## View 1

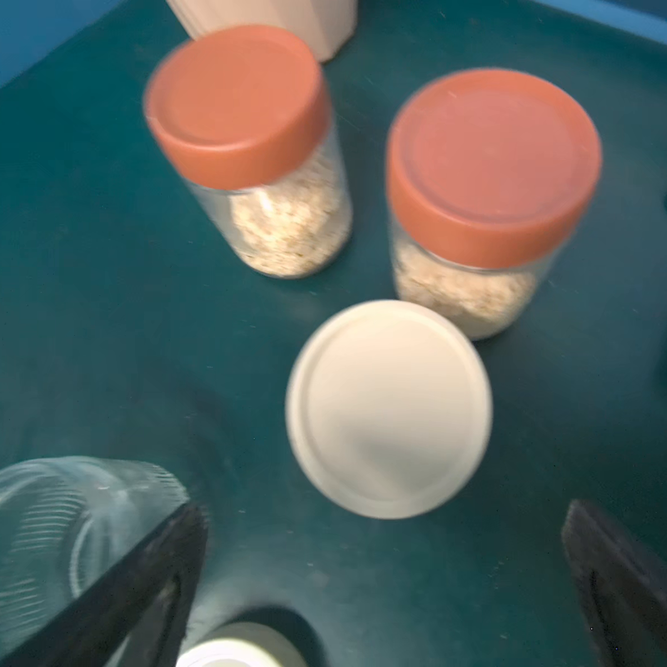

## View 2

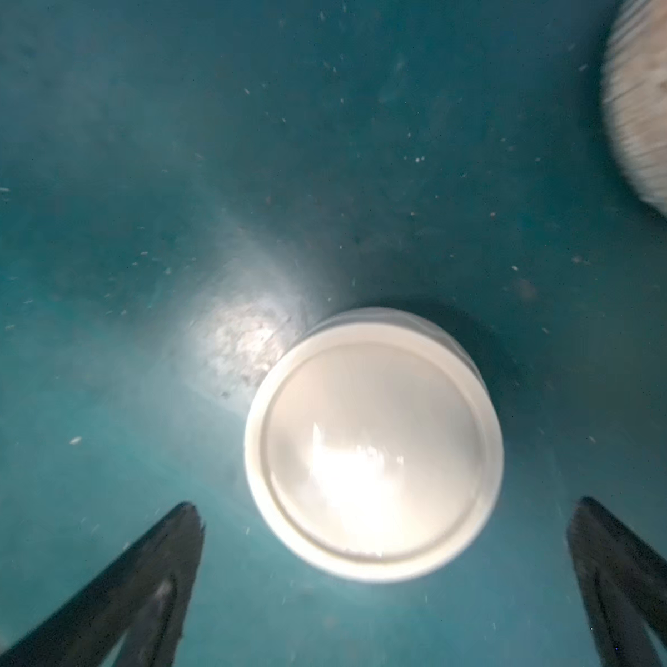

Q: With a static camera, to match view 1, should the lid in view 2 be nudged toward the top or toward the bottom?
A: Toward the top.
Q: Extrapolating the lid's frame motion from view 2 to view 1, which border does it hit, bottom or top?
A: Top.
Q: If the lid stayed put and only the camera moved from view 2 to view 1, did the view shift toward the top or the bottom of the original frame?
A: The bottom.
